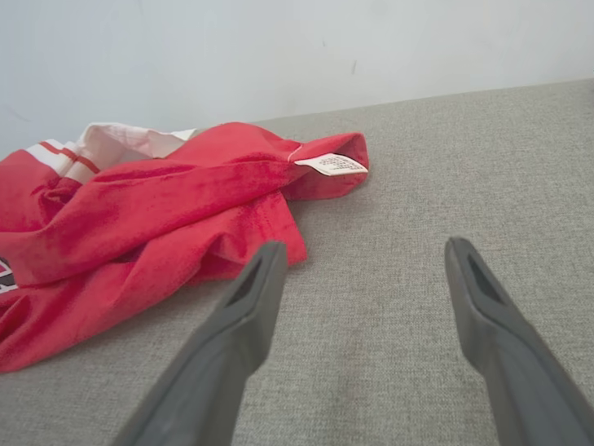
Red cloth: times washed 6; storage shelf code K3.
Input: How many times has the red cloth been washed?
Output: 6 times
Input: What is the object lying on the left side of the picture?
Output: It is a crumpled piece of red and white clothing or cloth.
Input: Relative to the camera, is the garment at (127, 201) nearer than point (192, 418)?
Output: no
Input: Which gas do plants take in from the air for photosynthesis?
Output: Carbon dioxide
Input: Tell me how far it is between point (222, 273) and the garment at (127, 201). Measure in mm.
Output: 58
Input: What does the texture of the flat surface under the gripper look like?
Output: It has a fine, speckled grey weave like coarse fabric.
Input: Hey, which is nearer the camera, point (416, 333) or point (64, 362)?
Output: point (416, 333)
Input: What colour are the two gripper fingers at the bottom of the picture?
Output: The gripper fingers are dark grey.
